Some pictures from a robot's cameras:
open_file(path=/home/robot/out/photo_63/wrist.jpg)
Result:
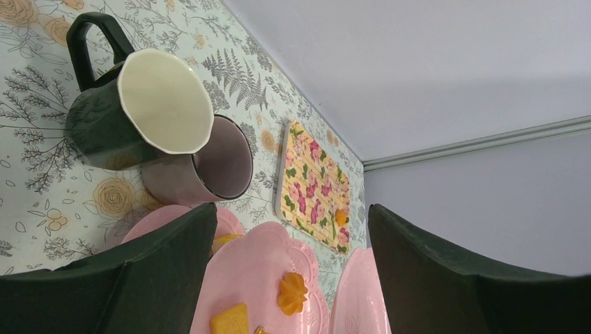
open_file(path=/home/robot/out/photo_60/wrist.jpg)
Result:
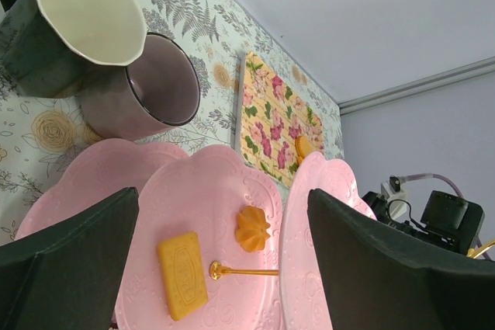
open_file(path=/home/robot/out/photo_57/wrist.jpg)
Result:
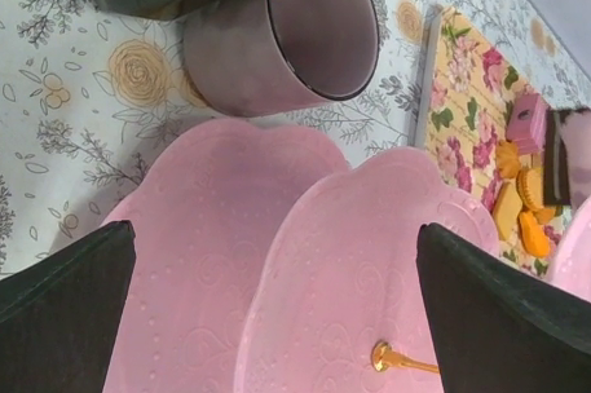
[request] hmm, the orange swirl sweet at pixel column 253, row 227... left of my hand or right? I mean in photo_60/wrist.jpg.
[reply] right
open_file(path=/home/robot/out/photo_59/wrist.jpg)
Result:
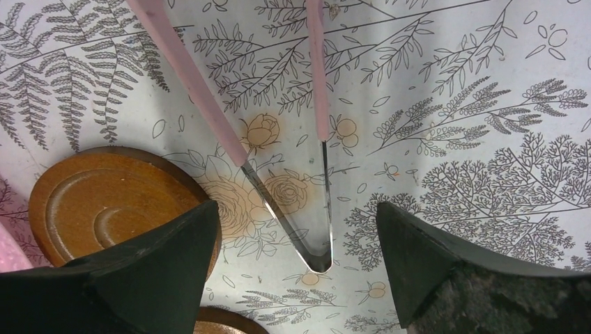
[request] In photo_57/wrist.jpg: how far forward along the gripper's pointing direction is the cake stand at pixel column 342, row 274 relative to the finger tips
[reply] 42 millimetres
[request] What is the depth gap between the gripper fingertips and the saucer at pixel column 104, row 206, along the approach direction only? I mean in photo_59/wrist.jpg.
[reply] 12 millimetres
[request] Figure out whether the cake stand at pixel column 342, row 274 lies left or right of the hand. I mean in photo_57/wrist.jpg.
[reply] right
